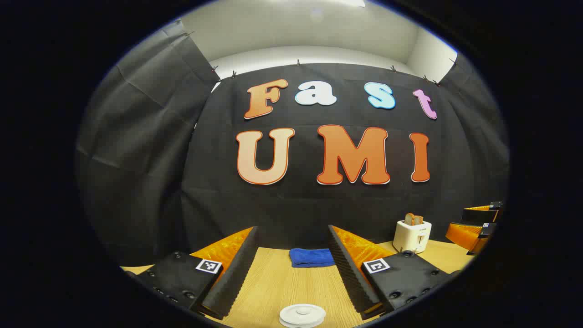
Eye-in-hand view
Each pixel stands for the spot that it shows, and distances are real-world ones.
The spot at pixel (267, 217) to the spot at pixel (277, 244), how far?
0.17 m.
Let me know the depth of the spot at pixel (194, 130).
0.75 m.
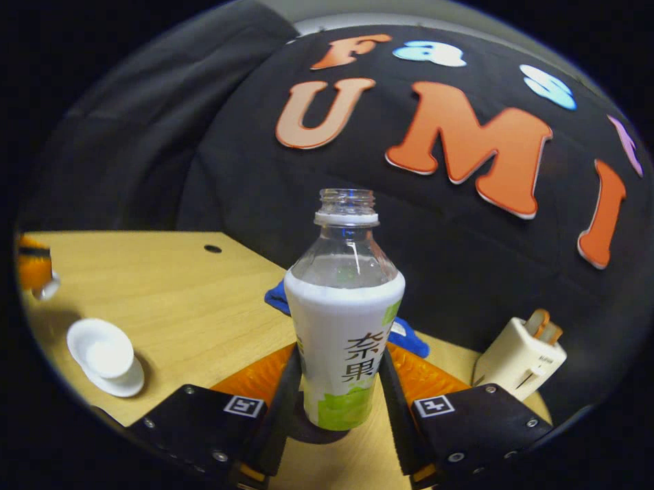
The spot at pixel (314, 329) to the spot at pixel (389, 301), how far?
0.03 m.
Let me know the depth of the spot at pixel (411, 130).
0.39 m.
